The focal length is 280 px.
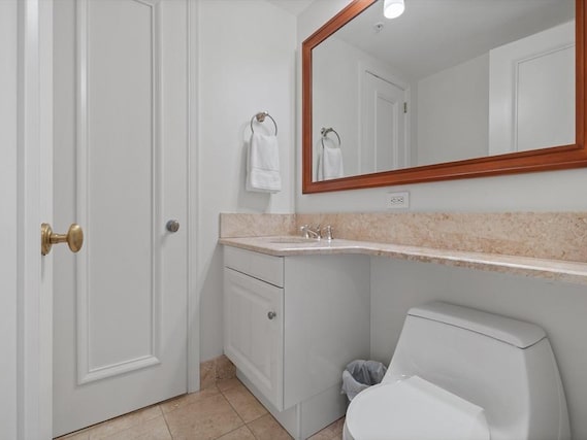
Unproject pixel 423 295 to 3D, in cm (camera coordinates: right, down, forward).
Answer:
(57, 33, 125)

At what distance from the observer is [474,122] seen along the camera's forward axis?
3.67 feet

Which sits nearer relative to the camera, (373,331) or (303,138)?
(373,331)

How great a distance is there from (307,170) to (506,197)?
1064mm

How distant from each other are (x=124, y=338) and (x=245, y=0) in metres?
1.97

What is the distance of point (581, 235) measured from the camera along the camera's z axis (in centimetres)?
85

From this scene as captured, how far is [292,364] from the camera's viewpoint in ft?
3.71

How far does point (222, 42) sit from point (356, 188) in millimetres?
1126

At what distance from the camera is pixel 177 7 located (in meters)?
1.45

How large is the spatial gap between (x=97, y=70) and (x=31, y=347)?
128 cm

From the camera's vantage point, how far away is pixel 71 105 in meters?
1.19

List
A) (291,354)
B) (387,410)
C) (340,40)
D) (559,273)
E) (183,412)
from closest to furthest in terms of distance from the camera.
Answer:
(559,273), (387,410), (291,354), (183,412), (340,40)

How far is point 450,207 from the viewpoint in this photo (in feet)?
3.81

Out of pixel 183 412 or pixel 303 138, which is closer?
pixel 183 412

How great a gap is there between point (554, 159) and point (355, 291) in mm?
876

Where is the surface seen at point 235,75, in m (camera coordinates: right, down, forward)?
(-0.34, -0.85, 1.66)

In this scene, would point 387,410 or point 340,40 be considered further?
point 340,40

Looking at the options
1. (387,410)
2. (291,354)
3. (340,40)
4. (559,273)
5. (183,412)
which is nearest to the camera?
(559,273)

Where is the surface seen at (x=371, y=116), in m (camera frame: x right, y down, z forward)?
(0.42, -0.55, 1.53)

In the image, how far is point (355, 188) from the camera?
1.53 metres

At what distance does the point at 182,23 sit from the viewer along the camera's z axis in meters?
1.46

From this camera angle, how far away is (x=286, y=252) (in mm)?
1108

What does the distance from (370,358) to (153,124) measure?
1.59 m
